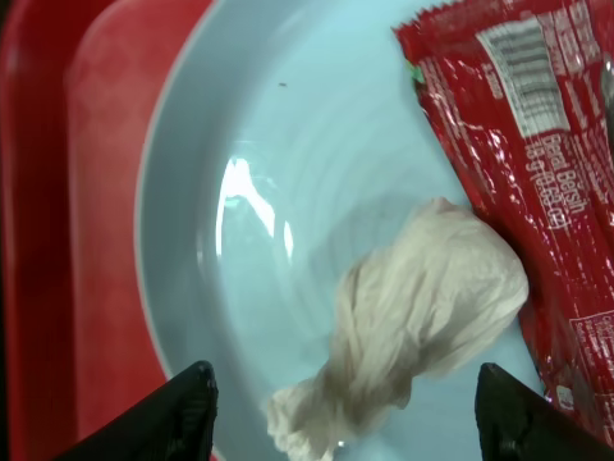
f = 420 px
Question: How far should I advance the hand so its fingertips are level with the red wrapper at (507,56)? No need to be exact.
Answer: About 5 cm

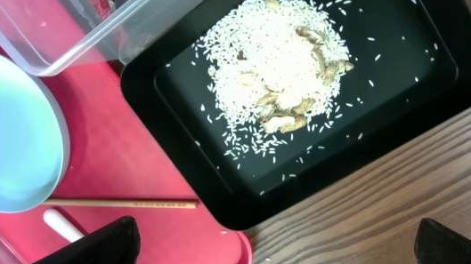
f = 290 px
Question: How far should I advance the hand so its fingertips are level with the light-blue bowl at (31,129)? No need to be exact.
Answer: About 21 cm

